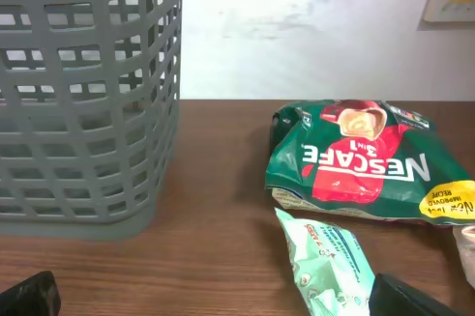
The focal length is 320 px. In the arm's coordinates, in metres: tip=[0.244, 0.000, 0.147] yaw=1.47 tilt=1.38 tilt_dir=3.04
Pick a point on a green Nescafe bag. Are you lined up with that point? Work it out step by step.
Green Nescafe bag: at (363, 165)
Spot straight below the gripper: below the image
Error right in the image ≈ 0.149 m
Error up in the image ≈ 0.208 m
Image right, in the arm's axes = (cos(yaw), sin(yaw)) = (cos(1.47), sin(1.47)) = (0.101, 0.995)
Image up, in the arm's axes = (-sin(yaw), cos(yaw)) = (-0.995, 0.101)
Move = error right × image right + error up × image up = 0.149 × (0.101, 0.995) + 0.208 × (-0.995, 0.101) = (-0.192, 0.169) m
Target = tip + move = (0.244, 0.000) + (-0.192, 0.169) = (0.052, 0.169) m
Distance to move = √((-0.192)² + 0.169²) = 0.256 m
Lined up (within 0.02 m)? 0.256 ≥ 0.02, so no
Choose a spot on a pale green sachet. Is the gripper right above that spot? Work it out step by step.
Pale green sachet: at (328, 275)
Spot straight below the gripper: below the image
Error right in the image ≈ 0.087 m
Error up in the image ≈ 0.095 m
Image right, in the arm's axes = (cos(yaw), sin(yaw)) = (cos(1.47), sin(1.47)) = (0.101, 0.995)
Image up, in the arm's axes = (-sin(yaw), cos(yaw)) = (-0.995, 0.101)
Move = error right × image right + error up × image up = 0.087 × (0.101, 0.995) + 0.095 × (-0.995, 0.101) = (-0.086, 0.096) m
Target = tip + move = (0.244, 0.000) + (-0.086, 0.096) = (0.158, 0.096) m
Distance to move = √((-0.086)² + 0.096²) = 0.129 m
Lined up (within 0.02 m)? 0.129 ≥ 0.02, so no
